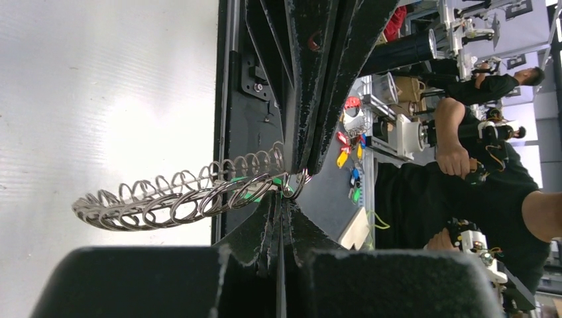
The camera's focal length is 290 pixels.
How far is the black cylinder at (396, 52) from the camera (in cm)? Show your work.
Actual span ≈ 6.3 cm
Endpoints: (393, 41), (400, 67)
Span in the image = √((400 - 393)² + (67 - 41)²) = 27 px
Depth = focal length × actual span / span in the image = 290 × 6.3 / 27 = 67.7 cm
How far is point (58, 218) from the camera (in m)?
0.251
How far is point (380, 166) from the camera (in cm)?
104.5
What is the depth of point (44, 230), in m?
0.243
